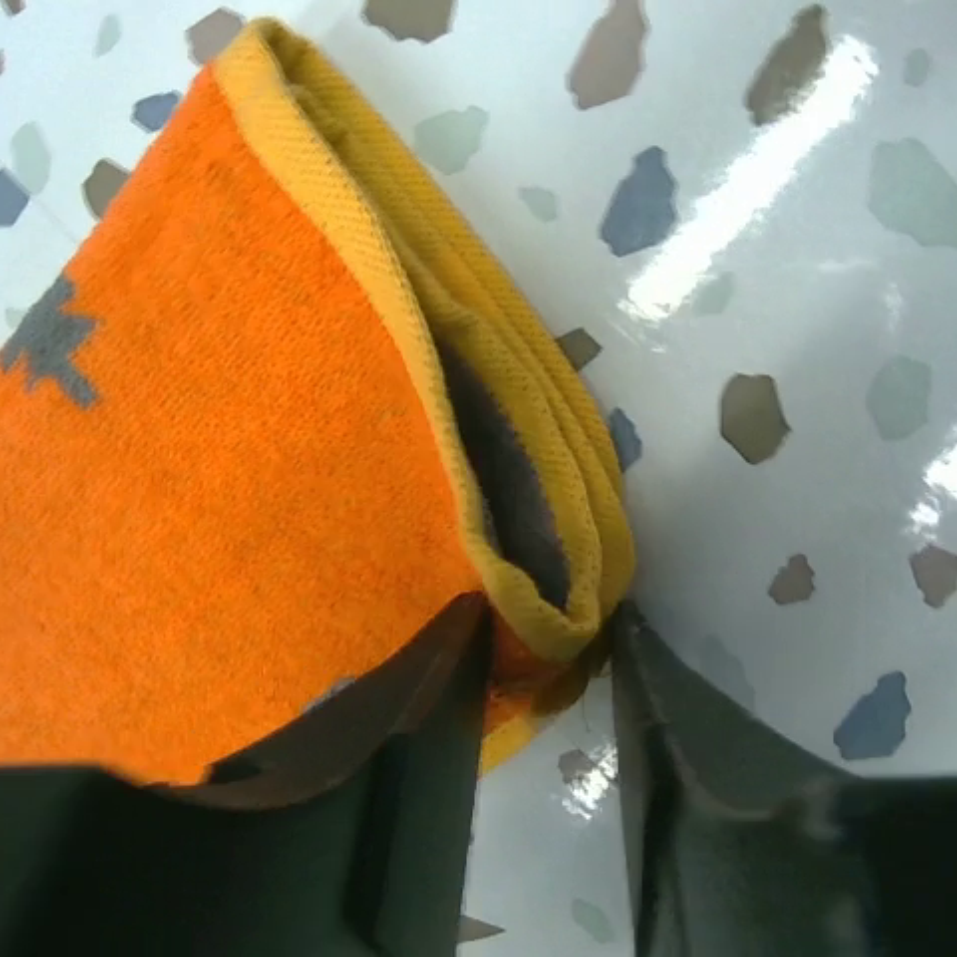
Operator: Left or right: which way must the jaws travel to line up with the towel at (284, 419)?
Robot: left
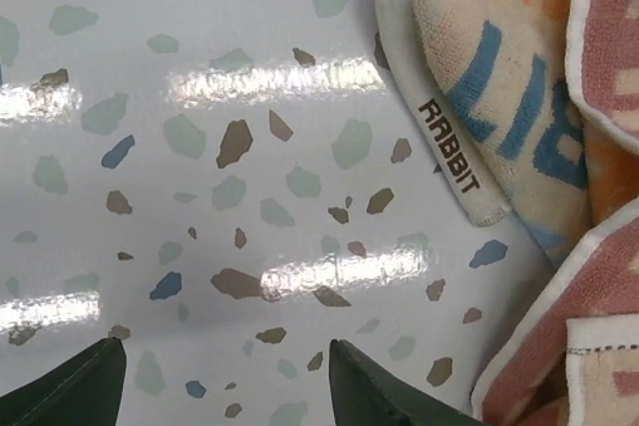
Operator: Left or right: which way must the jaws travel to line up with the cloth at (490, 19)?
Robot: right
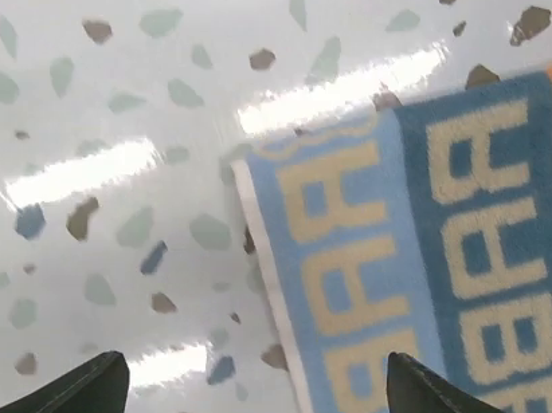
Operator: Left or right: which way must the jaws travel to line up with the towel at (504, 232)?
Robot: right
